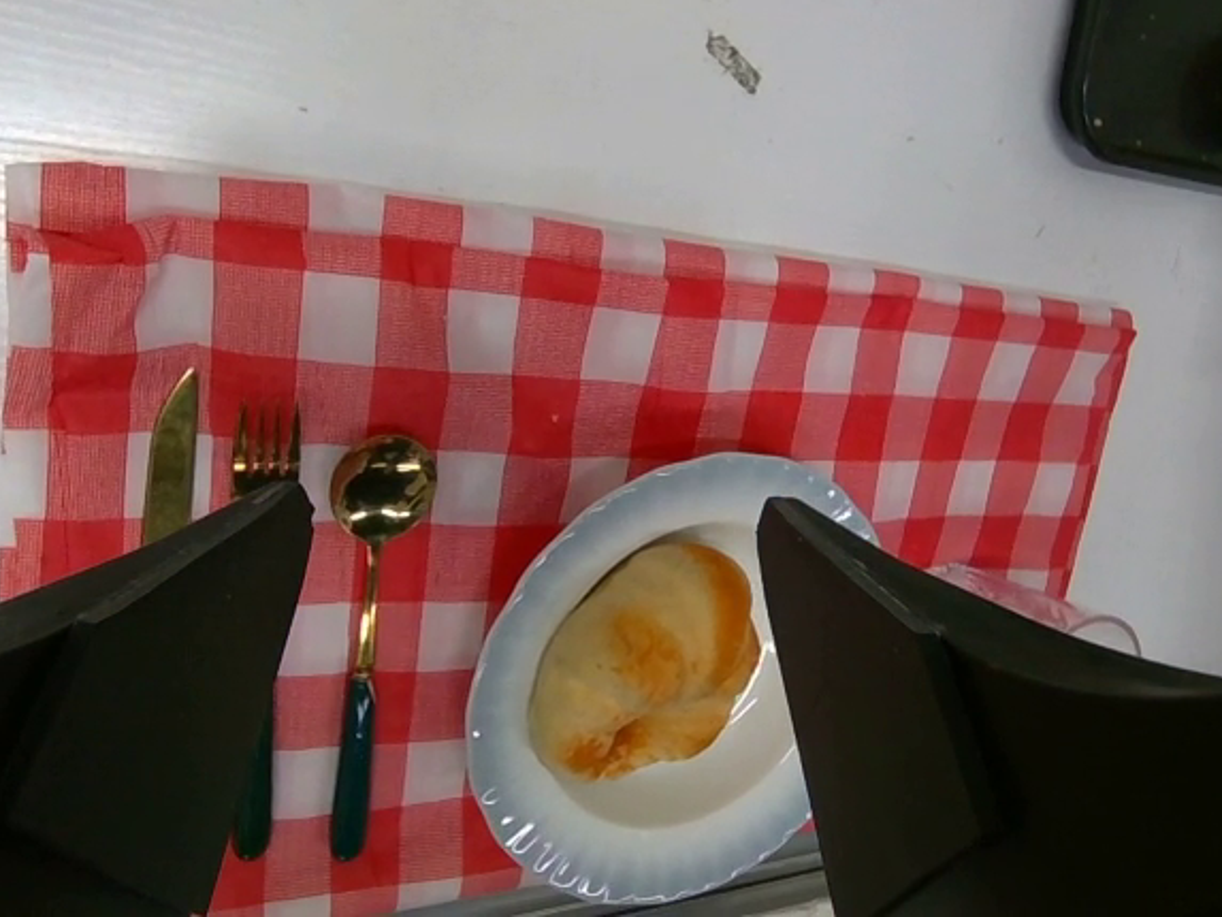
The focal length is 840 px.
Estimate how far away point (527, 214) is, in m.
0.33
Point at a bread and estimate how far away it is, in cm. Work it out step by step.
Pixel: (645, 670)
Edges: (586, 780), (707, 549)
Span in pixels = √((707 − 586)² + (780 − 549)²) = 261 px
True span ≈ 10.4 cm
Depth = focal length × true span / span in pixels = 840 × 10.4 / 261 = 33.5 cm
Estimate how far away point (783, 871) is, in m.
0.47
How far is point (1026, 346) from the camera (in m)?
0.43
